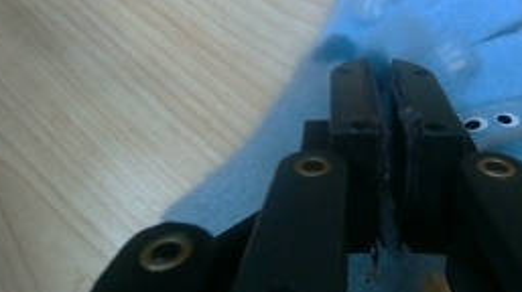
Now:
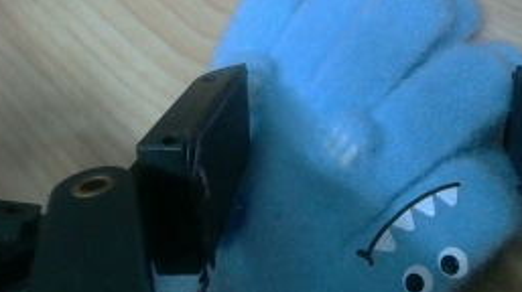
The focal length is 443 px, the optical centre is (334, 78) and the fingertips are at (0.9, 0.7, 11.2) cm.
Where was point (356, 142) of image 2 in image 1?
[464, 59]
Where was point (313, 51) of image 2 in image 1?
out of view
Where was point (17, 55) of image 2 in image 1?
[119, 4]
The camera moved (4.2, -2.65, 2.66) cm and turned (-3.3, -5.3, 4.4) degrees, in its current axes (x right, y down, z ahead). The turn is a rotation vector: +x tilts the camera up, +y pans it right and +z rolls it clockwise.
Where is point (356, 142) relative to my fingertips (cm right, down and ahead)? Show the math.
Same point in image 1: (464, 59)
Lens distortion: small
Corrected for the turn = (464, 59) rotated by (3.3, 5.3, -4.4) degrees = (508, 20)
Disparity in x = 508 - 356 = 152 px
Pixels from centre = 508 - 334 = 174 px
Depth = (focal length * move right - pixels from centre * move ahead) / disparity = (443 * 4.2 - 174 * 2.66) / 152 = (1860.6 - 462.84) / 152 = 1397.76 / 152 = 9.2 cm
Right of the camera = (x - centre x) * depth / focal length = (356 - 334) * 9.2 / 443 = 0.5 cm
Down from the camera = (y - centre y) * depth / focal length = (142 - 78) * 9.2 / 443 = 1.3 cm
From the fingertips = (right, down, depth) - fingertips = (0.5, 1.3, 9.2) - (0.9, 0.7, 11.2) = (-0.4, 0.6, -2.0) cm
Between the fingers? yes
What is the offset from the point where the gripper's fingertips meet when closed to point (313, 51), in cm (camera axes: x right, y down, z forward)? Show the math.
Same point in image 1: out of view, so can't triangulate
Estimated depth ≈ 9.7 cm
Right of the camera = (x - centre x) * depth / focal length = (313 - 334) * 9.7 / 443 = -0.5 cm
Down from the camera = (y - centre y) * depth / focal length = (51 - 78) * 9.7 / 443 = -0.6 cm
From the fingertips = (right, down, depth) - fingertips = (-0.5, -0.6, 9.7) - (0.9, 0.7, 11.2) = (-1.4, -1.3, -1.5) cm
Between the fingers? maybe
